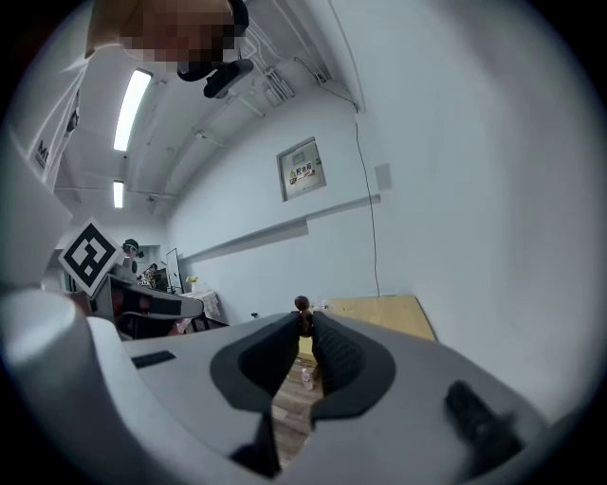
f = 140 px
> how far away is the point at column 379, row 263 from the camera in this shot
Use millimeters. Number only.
1048
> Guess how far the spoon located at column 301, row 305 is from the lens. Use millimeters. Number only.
112
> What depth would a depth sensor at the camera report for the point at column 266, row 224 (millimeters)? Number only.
1504
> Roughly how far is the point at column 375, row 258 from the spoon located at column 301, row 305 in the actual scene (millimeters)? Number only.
1107
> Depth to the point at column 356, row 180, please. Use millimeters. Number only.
1056
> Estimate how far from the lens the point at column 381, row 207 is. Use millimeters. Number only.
1018
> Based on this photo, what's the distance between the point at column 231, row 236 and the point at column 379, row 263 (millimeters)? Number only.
1751
